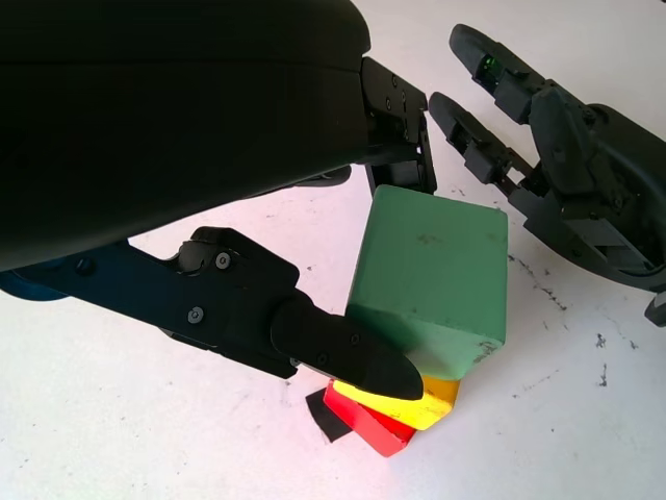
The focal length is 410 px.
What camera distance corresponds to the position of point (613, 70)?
18.01 inches

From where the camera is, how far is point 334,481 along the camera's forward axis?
0.221 metres

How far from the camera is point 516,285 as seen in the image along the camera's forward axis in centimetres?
29.5

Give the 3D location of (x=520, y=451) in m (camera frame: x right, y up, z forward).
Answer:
(0.109, -0.119, 0.234)

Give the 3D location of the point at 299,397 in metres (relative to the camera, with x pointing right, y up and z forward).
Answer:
(-0.019, -0.090, 0.242)

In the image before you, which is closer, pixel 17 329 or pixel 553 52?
pixel 17 329

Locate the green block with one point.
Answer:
(432, 276)

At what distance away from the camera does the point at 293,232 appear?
0.948ft

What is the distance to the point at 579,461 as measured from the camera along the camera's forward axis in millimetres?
234

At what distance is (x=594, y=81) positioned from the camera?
44.4 centimetres

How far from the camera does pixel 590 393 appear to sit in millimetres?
255

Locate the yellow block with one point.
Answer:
[420,401]

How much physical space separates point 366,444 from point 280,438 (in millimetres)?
49

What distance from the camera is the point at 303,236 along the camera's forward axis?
0.288m

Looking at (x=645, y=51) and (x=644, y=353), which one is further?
(x=645, y=51)

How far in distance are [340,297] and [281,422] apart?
0.084 m

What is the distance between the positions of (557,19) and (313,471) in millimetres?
579

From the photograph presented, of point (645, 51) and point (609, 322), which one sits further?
point (645, 51)

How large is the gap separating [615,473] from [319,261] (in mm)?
214
